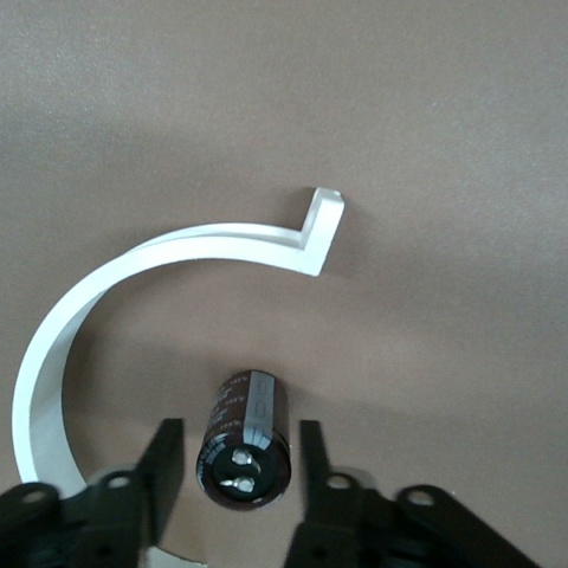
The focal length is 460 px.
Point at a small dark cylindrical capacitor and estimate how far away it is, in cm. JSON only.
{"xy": [243, 462], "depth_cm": 13.8}
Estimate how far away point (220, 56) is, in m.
0.153
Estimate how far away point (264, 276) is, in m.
0.171
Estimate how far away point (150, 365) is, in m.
0.181
